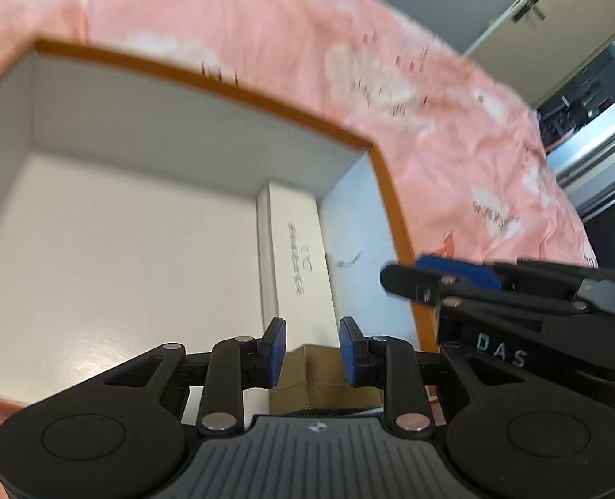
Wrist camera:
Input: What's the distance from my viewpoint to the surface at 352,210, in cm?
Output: about 30.6 cm
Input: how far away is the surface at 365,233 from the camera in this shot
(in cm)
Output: about 28.5 cm
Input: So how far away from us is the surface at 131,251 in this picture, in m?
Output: about 0.235 m
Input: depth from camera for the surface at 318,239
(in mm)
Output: about 304 mm
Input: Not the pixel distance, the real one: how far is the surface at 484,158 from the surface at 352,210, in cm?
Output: about 45.6 cm
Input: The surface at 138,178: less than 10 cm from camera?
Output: no
